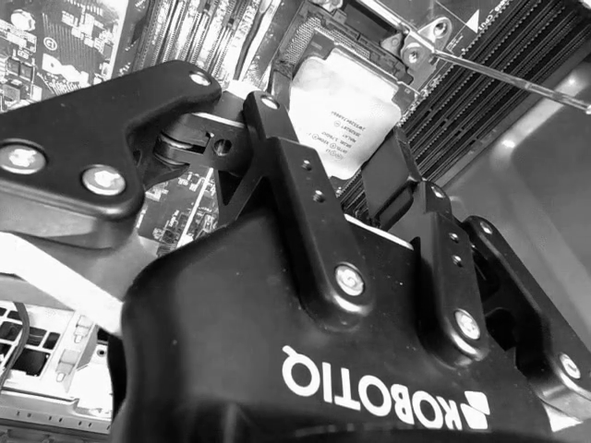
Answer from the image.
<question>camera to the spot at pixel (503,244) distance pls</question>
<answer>4.3 inches</answer>
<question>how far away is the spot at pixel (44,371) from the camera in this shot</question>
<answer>8.6 inches</answer>
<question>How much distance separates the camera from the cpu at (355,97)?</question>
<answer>5.0 inches</answer>
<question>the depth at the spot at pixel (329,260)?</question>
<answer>2.4 inches</answer>
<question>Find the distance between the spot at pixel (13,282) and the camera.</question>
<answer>2.7 inches</answer>
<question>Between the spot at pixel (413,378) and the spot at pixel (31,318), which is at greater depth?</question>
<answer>the spot at pixel (31,318)</answer>
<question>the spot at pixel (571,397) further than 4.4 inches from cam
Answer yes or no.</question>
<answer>no</answer>
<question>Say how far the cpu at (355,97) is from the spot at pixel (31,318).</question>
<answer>9.5 inches</answer>
